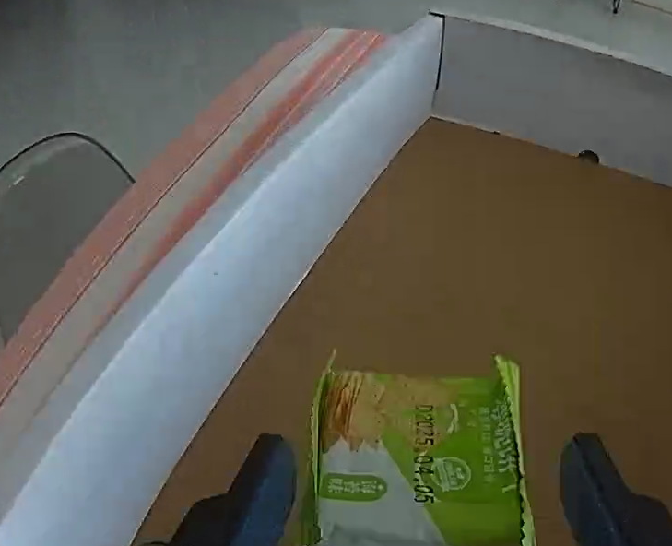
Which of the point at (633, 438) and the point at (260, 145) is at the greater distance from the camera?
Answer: The point at (260, 145).
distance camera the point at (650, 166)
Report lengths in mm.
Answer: Around 391 mm.
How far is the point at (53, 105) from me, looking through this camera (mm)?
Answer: Around 1823 mm.
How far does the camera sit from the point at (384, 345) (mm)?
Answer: Around 313 mm.
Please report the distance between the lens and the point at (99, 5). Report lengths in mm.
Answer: Around 2489 mm.
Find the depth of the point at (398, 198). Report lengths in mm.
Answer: Around 398 mm.
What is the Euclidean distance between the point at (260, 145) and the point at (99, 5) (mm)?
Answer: Around 2654 mm.
